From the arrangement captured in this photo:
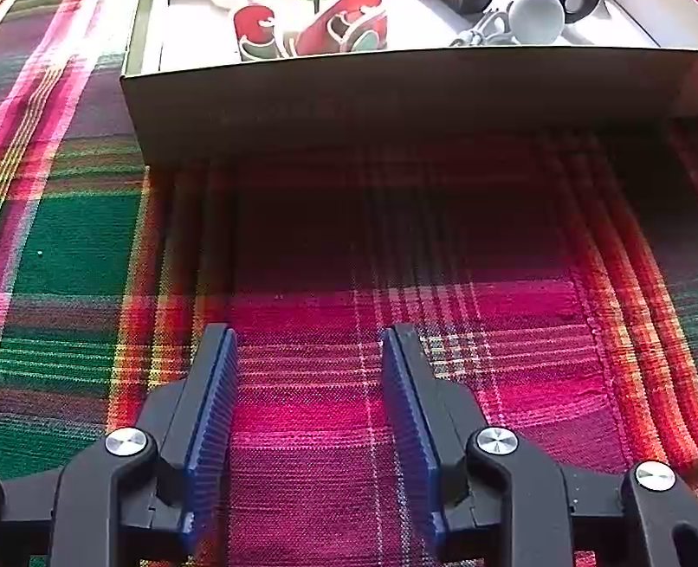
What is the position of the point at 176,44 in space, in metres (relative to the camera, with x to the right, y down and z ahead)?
(-0.070, -0.096, 0.194)

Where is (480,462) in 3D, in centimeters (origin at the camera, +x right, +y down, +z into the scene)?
(2.1, 2.9, 8.0)

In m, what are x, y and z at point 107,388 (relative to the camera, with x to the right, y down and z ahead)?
(-0.059, 0.028, 0.123)

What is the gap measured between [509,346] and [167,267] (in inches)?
3.72

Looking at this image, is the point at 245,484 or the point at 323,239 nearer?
the point at 245,484

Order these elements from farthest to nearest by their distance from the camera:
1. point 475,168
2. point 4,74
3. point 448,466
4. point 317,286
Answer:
point 4,74
point 475,168
point 317,286
point 448,466

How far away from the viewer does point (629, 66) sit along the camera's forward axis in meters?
0.157

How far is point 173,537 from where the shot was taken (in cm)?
6.8

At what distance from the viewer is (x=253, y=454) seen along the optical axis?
0.384 feet

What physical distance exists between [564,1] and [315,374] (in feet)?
0.657

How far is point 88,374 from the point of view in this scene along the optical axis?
0.124 metres

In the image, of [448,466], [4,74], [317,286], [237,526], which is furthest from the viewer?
[4,74]

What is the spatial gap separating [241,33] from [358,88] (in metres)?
0.062

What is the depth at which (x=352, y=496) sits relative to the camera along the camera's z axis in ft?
0.372

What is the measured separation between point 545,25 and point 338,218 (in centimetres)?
12.7

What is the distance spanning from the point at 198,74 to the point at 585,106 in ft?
0.433

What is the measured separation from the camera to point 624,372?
130 mm

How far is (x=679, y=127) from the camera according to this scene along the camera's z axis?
7.27 inches

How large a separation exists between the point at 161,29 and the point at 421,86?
118 millimetres

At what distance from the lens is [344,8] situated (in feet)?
0.613

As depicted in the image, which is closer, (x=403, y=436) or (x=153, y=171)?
(x=403, y=436)

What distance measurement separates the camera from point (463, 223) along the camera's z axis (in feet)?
0.506

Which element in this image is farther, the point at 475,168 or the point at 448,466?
the point at 475,168
